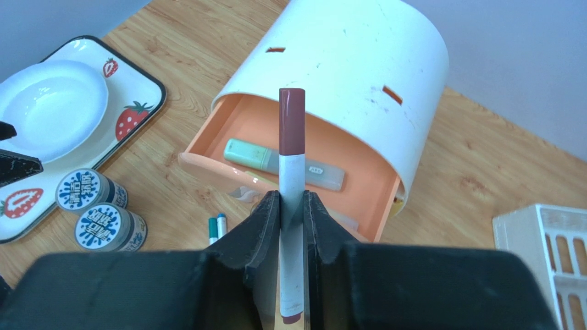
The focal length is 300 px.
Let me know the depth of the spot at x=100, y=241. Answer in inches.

about 14.9 in

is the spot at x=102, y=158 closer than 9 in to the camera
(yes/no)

no

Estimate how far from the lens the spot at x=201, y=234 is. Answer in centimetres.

about 44.8 cm

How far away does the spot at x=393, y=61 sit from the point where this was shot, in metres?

about 0.267 m

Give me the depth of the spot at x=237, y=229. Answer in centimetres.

about 9.3 cm

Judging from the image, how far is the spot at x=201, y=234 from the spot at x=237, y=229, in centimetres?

about 38.4 cm

